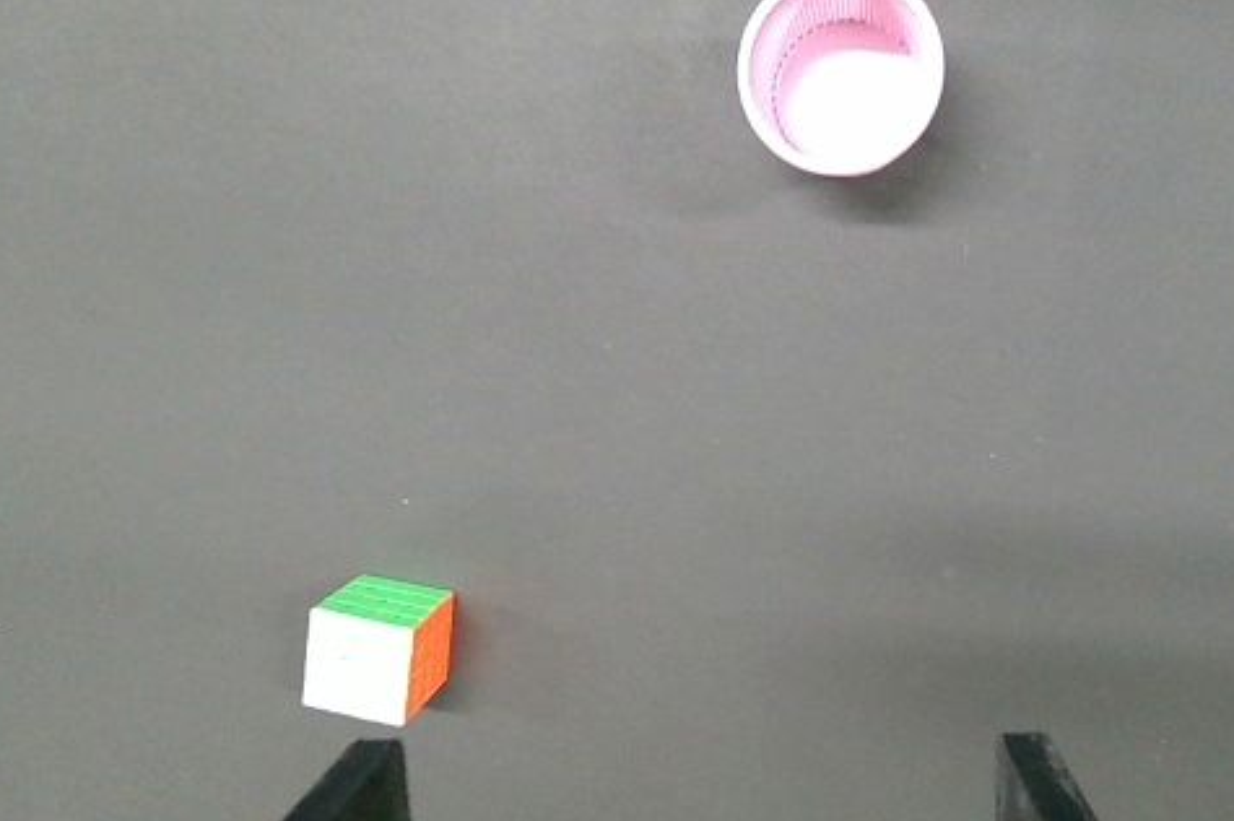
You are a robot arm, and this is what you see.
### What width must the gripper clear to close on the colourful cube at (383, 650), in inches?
~3.3 inches

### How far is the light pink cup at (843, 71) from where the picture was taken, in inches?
~20.4 inches

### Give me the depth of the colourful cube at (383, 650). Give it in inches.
~22.0 inches

